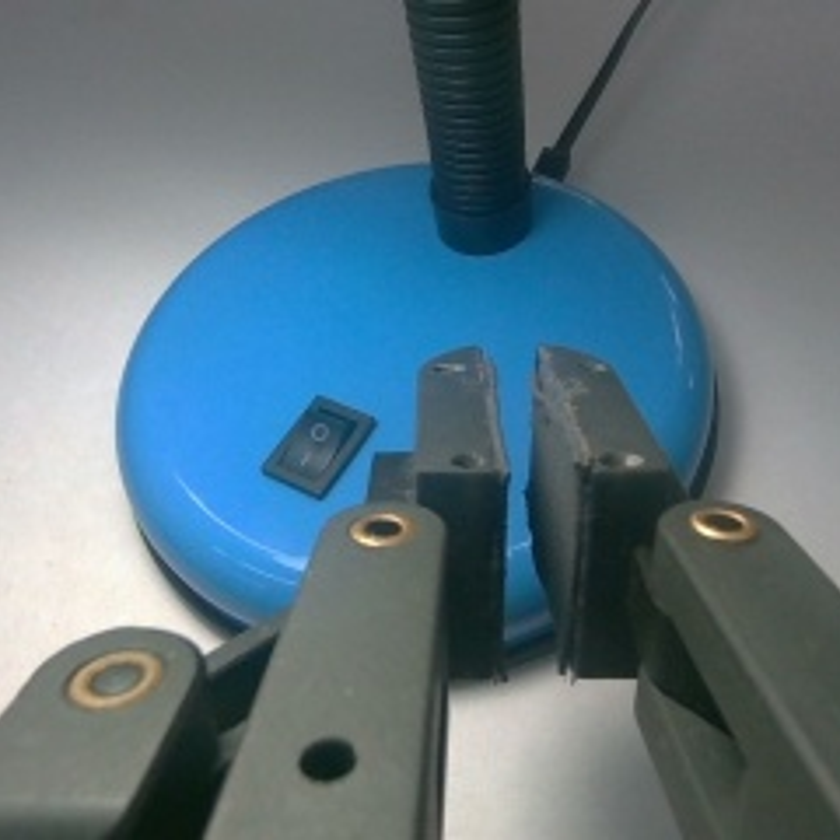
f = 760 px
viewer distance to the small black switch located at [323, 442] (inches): 6.1
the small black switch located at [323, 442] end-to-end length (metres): 0.020
